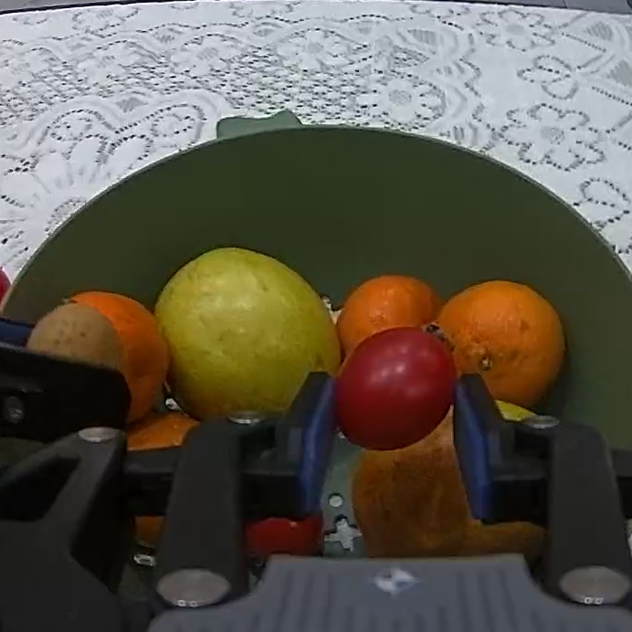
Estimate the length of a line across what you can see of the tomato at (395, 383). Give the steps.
Real span ≈ 2.5 cm
Endpoints: (395, 329), (395, 447)
Span in pixels = 447 − 329 = 118 px
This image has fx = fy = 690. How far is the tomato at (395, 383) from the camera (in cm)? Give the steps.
Distance from the camera = focal length × real span / span in pixels = 690 × 2.5 / 118 = 14.6 cm
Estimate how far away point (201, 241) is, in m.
0.252
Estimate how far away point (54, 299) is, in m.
0.207
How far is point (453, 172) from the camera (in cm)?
24.8
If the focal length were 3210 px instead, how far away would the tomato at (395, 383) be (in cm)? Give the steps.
Distance from the camera = focal length × real span / span in pixels = 3210 × 2.5 / 118 = 68.0 cm
